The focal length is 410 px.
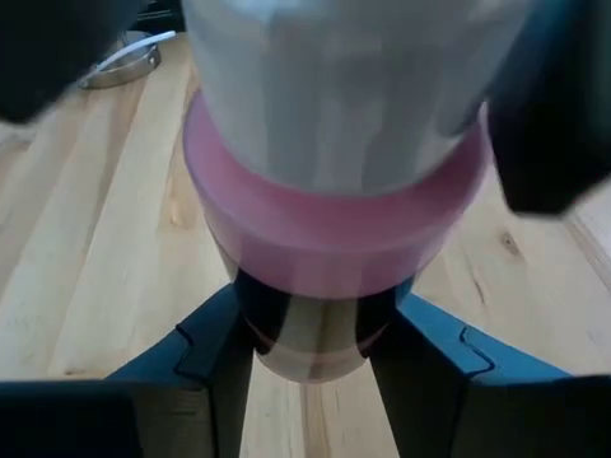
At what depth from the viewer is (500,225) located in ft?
0.843

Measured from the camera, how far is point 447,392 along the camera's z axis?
0.216ft

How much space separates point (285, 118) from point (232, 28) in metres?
0.010

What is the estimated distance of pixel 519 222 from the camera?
0.258 metres

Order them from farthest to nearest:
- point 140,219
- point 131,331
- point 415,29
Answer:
1. point 140,219
2. point 131,331
3. point 415,29

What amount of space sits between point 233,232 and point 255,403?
0.160 meters

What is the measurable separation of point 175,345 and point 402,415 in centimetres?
4.7

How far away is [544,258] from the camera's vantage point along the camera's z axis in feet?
0.783

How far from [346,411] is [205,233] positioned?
5.48 inches

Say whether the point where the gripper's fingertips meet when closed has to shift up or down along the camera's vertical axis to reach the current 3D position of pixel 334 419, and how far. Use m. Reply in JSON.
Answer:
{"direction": "down", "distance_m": 0.067}

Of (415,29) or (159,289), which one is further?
(159,289)

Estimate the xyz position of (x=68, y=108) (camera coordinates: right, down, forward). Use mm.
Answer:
(-232, -118, 387)

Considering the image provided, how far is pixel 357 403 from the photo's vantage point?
0.190m

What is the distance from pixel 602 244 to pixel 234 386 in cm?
24.6

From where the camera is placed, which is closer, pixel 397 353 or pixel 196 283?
pixel 397 353

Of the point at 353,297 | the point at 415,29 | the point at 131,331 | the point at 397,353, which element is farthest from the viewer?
the point at 131,331

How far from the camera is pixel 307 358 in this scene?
83 millimetres

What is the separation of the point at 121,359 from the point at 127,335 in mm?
14

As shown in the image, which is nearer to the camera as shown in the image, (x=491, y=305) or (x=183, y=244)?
(x=491, y=305)

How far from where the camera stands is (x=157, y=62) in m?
0.435

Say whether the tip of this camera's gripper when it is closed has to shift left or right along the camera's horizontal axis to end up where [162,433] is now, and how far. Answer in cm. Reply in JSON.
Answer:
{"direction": "left", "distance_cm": 1.7}

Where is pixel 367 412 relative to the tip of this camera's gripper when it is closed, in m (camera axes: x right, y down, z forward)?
(0.024, 0.064, 0.078)

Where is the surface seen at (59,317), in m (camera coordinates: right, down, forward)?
(-0.141, 0.051, 0.228)

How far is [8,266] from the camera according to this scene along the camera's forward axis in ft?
0.840

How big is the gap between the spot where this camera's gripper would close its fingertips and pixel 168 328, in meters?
0.140

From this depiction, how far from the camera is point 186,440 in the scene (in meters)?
0.049

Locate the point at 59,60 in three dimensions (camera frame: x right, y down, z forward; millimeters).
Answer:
(-27, -18, 43)
